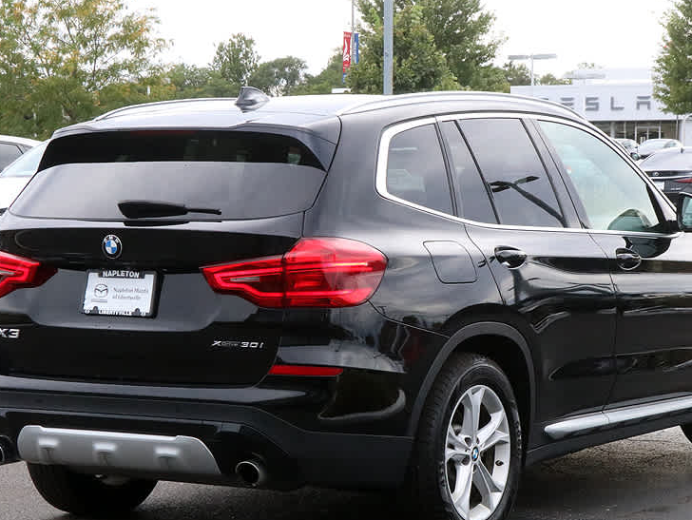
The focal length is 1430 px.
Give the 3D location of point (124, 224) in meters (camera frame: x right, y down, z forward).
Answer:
(-0.81, -0.13, 5.24)

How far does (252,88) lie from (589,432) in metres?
2.02

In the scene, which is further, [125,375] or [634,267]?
[634,267]

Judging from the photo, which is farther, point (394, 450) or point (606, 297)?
point (606, 297)

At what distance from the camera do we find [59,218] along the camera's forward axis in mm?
5438

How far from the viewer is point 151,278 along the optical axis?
5155mm

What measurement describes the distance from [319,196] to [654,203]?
230 centimetres

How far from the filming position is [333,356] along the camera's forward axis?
16.3 feet

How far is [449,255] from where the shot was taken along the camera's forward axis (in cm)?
538

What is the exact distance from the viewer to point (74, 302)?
17.3ft

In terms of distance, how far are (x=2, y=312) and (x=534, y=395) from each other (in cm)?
212

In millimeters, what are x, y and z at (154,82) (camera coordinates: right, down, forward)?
(-5049, -4684, 37965)

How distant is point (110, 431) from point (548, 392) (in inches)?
72.1

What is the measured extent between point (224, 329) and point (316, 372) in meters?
0.35

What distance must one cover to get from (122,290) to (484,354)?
4.83ft

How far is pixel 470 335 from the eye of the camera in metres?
5.37

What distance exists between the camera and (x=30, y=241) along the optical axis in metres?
5.43

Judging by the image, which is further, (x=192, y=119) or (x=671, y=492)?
(x=671, y=492)

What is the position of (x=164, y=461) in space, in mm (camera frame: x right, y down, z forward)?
(-636, 707, 5015)

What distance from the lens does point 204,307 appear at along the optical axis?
5043 millimetres

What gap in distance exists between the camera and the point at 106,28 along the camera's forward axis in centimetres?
3740
